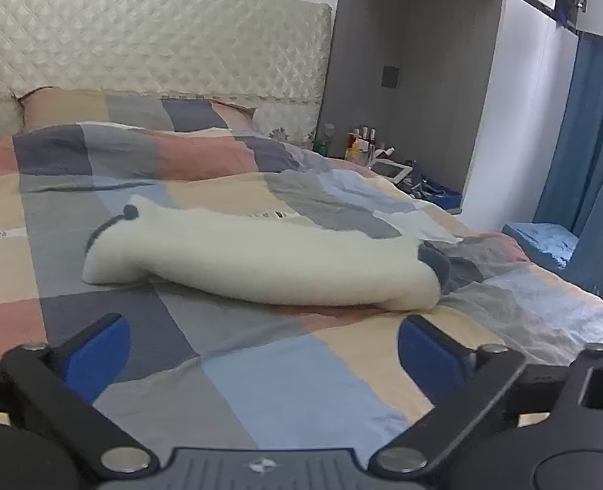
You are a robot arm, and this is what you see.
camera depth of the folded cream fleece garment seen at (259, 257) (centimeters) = 65
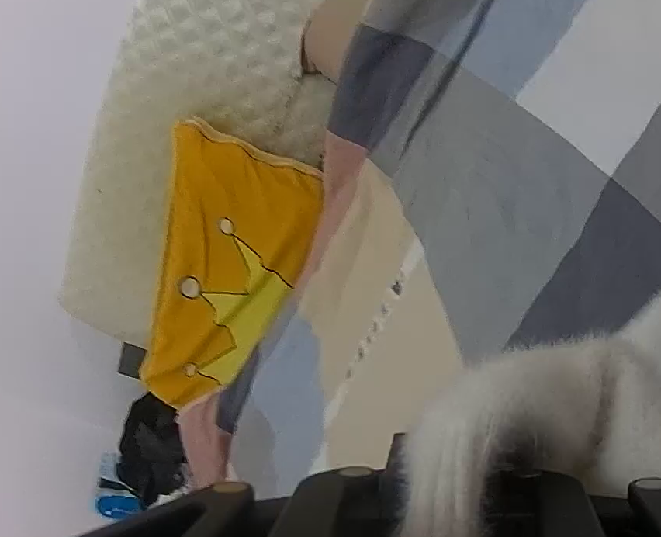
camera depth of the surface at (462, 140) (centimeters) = 54
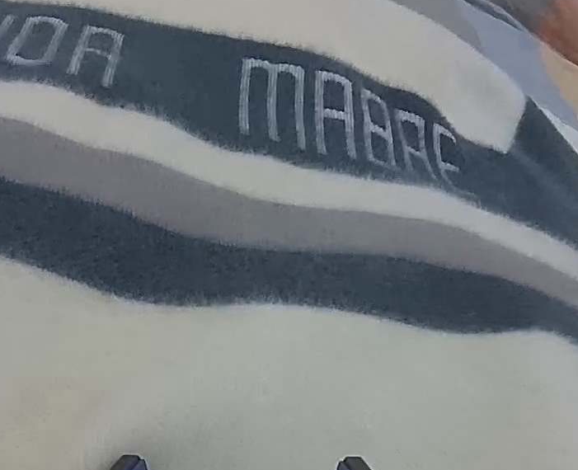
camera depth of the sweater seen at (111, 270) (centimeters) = 19
